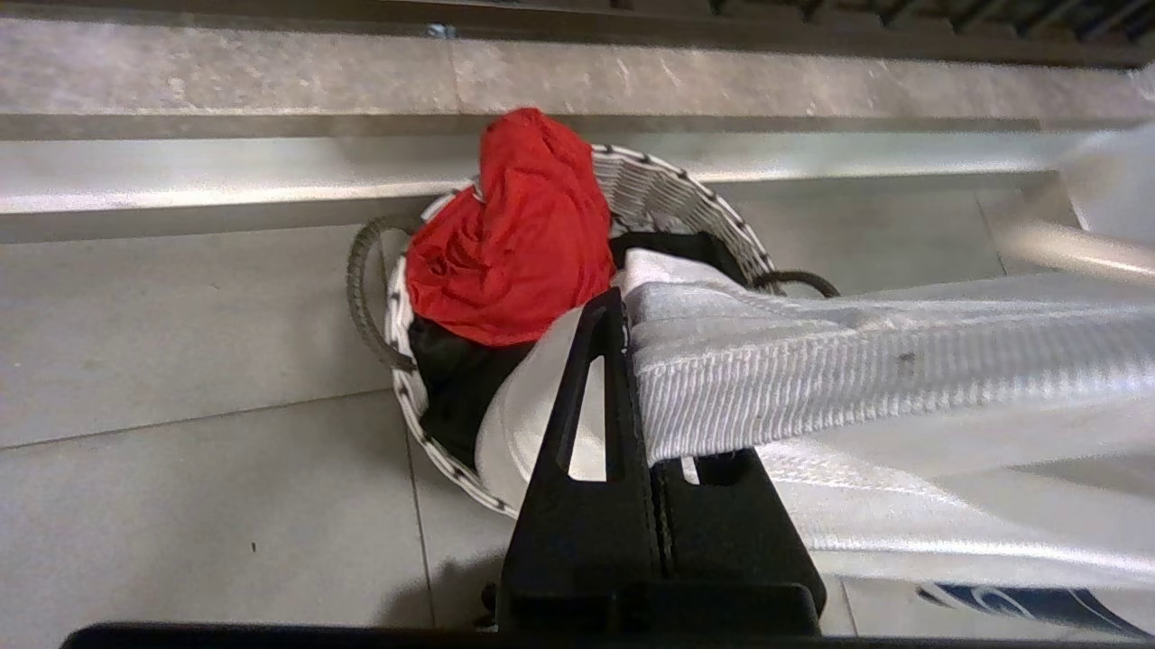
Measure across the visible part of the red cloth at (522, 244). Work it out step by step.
True span ≈ 21.5 cm
Edges: (461, 336), (589, 146)
Apparent span = √((589 − 461)² + (336 − 146)²) = 229 px
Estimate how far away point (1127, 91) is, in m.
1.00
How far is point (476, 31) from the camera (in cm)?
62.3
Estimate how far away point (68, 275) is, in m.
0.68
